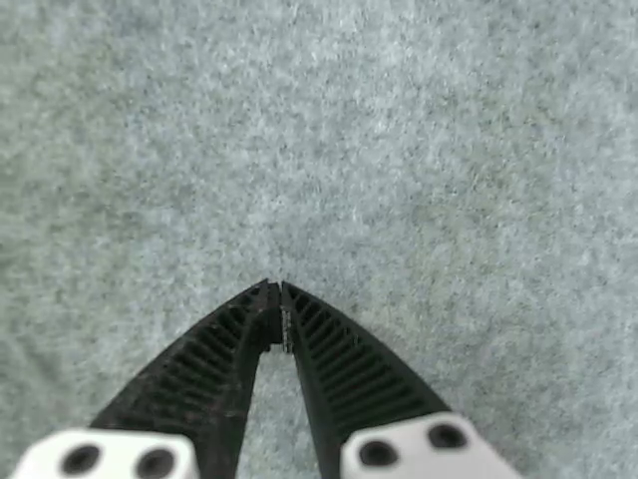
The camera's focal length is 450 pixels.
**Question:** What's the depth to pixel (487, 148)? Roughly is fine.
**Answer:** 14 cm

**Question:** What's the depth of pixel (34, 143) in this frame? Roughly is fine.
**Answer:** 12 cm

**Question:** the depth at pixel (310, 255)? Roughly is fine.
**Answer:** 13 cm

**Question:** Report the depth difference of pixel (559, 220) with respect to pixel (223, 99). Roughly is fine.
**Answer:** 2 cm

